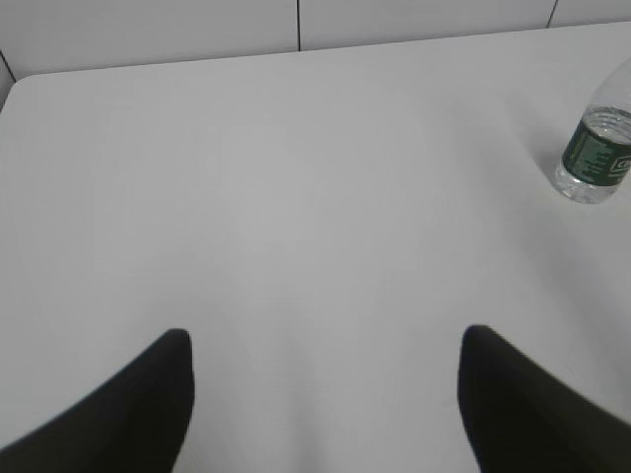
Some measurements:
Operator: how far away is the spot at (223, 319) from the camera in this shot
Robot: 41.6 centimeters
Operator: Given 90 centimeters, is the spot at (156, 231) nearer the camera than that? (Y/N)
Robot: Y
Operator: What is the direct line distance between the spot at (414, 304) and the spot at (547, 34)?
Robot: 55.4 centimeters
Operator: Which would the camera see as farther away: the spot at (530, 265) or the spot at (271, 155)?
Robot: the spot at (271, 155)
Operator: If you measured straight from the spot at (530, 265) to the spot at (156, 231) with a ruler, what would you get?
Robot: 36.2 centimeters
